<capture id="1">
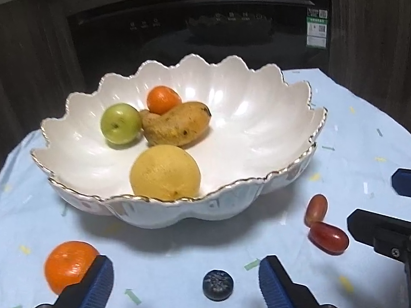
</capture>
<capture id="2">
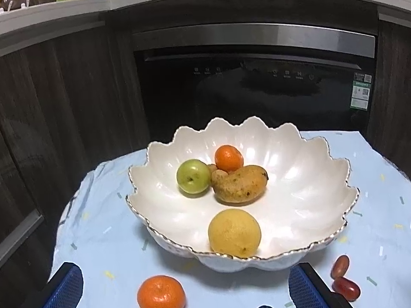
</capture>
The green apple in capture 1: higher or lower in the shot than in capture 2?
Higher

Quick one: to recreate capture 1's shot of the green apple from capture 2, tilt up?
No

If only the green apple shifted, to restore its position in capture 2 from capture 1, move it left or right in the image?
Right

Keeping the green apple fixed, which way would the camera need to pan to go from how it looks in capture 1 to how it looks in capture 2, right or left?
Left

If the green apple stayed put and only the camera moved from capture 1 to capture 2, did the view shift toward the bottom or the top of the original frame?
The top

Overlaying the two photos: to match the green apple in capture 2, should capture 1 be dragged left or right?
Right

